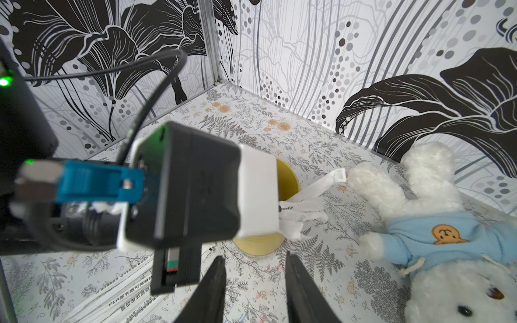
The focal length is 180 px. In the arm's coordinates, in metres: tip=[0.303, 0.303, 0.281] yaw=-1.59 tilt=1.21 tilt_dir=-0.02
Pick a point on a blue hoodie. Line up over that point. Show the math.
Blue hoodie: at (446, 237)
Spot straight below the gripper: (257, 264)
Error right in the picture ≈ 0.284 m
Error up in the picture ≈ 0.083 m
Picture right, in the arm's axes = (cos(yaw), sin(yaw)) = (cos(-1.59), sin(-1.59)) = (-0.019, -1.000)
Picture up, in the arm's axes = (-sin(yaw), cos(yaw)) = (1.000, -0.019)
Move = error right × picture right + error up × picture up = 0.284 × (-0.019, -1.000) + 0.083 × (1.000, -0.019) = (0.078, -0.286) m
New position = tip + move = (0.303, 0.303) + (0.078, -0.286) = (0.381, 0.017) m
Distance to move = √(0.078² + (-0.286)²) = 0.296 m
Already lined up (within 0.02 m)? 0.296 ≥ 0.02, so no
